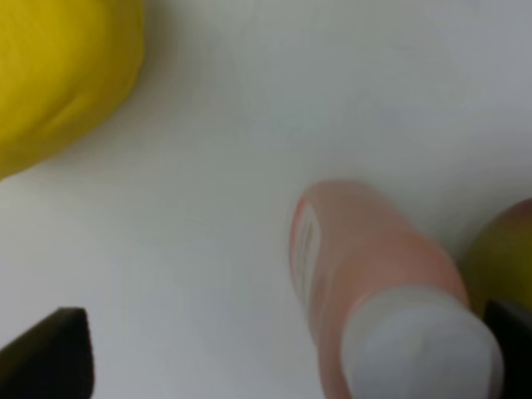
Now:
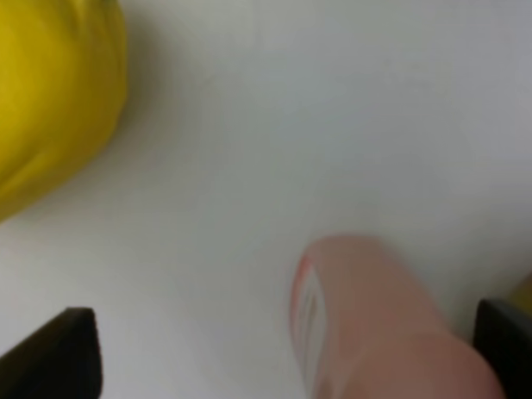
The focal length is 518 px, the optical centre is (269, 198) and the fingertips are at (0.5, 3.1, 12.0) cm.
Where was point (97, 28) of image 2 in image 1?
out of view
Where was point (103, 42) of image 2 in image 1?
[127, 4]
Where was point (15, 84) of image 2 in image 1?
[57, 36]
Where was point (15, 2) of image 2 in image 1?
out of view
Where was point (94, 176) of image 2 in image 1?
[111, 130]
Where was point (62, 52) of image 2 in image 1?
[95, 10]
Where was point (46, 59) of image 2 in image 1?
[83, 15]
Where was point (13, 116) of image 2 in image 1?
[57, 64]
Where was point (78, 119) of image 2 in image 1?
[107, 68]
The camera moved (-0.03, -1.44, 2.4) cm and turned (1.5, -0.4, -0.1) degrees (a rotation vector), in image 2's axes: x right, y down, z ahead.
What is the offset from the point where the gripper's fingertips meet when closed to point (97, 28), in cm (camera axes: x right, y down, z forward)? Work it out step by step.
In image 1: out of view, so can't triangulate
Depth by eye: about 12.1 cm
Right of the camera = (x - centre x) * depth / focal length = (97 - 269) * 12.1 / 518 = -4.0 cm
Down from the camera = (y - centre y) * depth / focal length = (28 - 198) * 12.1 / 518 = -4.0 cm
Offset = (right, down, depth) - fingertips = (-4.0, -4.0, 12.1) - (0.5, 3.1, 12.0) = (-4.5, -7.1, 0.1) cm
Would closing now pinch that exact spot? no
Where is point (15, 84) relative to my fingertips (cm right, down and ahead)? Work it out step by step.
In image 1: (57, 36)
Lens distortion: small
Corrected for the turn = (57, 36) rotated by (-1.5, 0.4, 0.1) degrees = (63, 51)
Parallax in x = 63 - 15 = 48 px
Pixels from centre = 63 - 269 = -206 px
Depth = (focal length * move right - pixels from centre * move ahead) / parallax = (518 * (-0.03) - (-206) * 2.4) / 48 = (-15.54 - (-494.4)) / 48 = 478.86 / 48 = 10.0 cm
Right of the camera = (x - centre x) * depth / focal length = (15 - 269) * 10.0 / 518 = -4.9 cm
Down from the camera = (y - centre y) * depth / focal length = (84 - 198) * 10.0 / 518 = -2.2 cm
Offset = (right, down, depth) - fingertips = (-4.9, -2.2, 10.0) - (0.5, 3.1, 12.0) = (-5.4, -5.3, -2.0) cm
Would closing now pinch that exact spot? no
